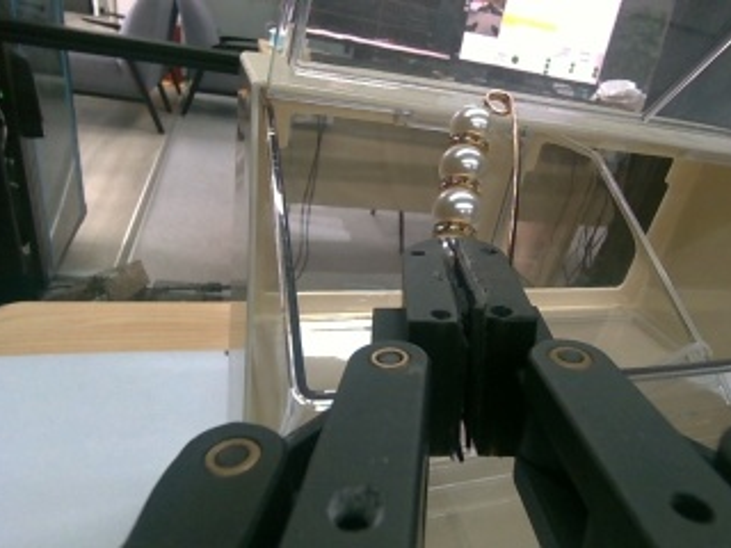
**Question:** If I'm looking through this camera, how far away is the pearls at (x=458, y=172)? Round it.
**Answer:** 14 cm.

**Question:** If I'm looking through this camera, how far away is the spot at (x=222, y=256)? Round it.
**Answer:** 183 cm.

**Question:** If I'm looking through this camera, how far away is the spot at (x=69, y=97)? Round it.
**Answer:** 161 cm.

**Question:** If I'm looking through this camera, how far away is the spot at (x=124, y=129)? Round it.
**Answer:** 284 cm.

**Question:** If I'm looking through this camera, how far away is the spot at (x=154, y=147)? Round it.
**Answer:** 267 cm.

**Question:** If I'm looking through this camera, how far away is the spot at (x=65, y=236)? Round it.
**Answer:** 162 cm.

